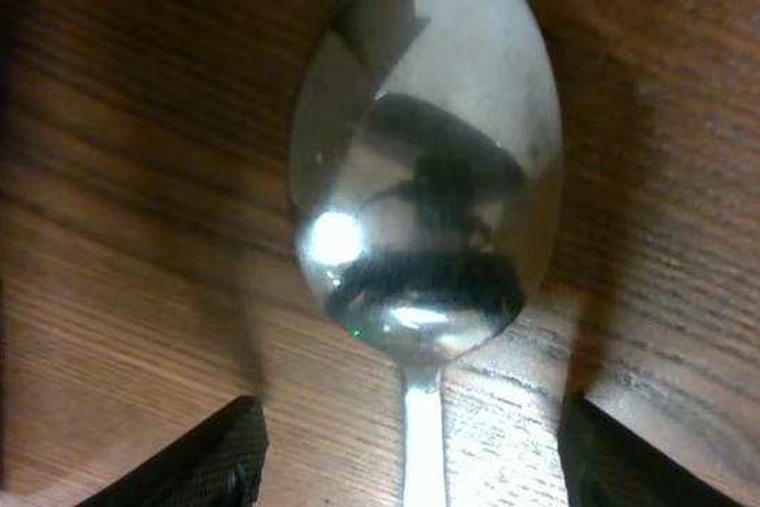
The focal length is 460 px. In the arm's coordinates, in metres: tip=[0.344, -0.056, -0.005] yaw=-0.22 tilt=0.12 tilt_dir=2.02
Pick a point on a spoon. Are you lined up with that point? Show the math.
Spoon: at (425, 149)
Spot straight below the gripper: (408, 402)
Gap right in the picture ~ 0.003 m
Gap up in the picture ~ 0.056 m
Picture right, in the arm's axes = (cos(yaw), sin(yaw)) = (cos(-0.22), sin(-0.22)) = (0.976, -0.218)
Picture up, in the arm's axes = (-sin(yaw), cos(yaw)) = (0.218, 0.976)
Move = gap right * picture right + gap up * picture up = 0.003 * (0.976, -0.218) + 0.056 * (0.218, 0.976) = (0.015, 0.054) m
Target = tip + move = (0.344, -0.056) + (0.015, 0.054) = (0.359, -0.002) m
Distance to move = sqrt(0.015**2 + 0.054**2) = 0.056 m
Lined up (within 0.02 m)? 0.056 >= 0.02, so no
